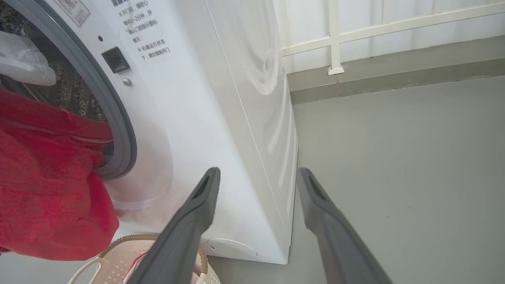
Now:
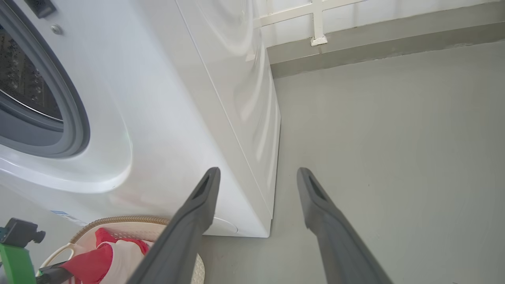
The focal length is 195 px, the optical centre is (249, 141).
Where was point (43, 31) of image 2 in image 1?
[115, 83]
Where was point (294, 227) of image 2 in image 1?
[311, 255]
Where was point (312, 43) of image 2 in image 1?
[329, 72]
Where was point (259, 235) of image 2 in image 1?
[278, 262]
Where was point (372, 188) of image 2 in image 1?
[390, 220]
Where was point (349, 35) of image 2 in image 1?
[365, 65]
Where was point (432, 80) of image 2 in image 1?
[450, 112]
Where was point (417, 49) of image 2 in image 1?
[434, 79]
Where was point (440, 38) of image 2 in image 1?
[457, 69]
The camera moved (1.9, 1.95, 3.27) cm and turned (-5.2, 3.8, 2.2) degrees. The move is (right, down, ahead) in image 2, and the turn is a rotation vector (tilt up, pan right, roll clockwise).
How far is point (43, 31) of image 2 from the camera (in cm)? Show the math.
Match in image 1: (115, 83)
Lens distortion: too large to triangulate
Depth by eye ≈ 16.4 cm
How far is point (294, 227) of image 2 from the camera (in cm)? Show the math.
Match in image 1: (311, 255)
Lens distortion: small
Corrected for the turn = (311, 255) rotated by (5.2, -3.8, -2.2) degrees = (298, 229)
Shift in x = 298 - 294 = 4 px, too small to triangulate
Depth by eye ≈ 39.9 cm
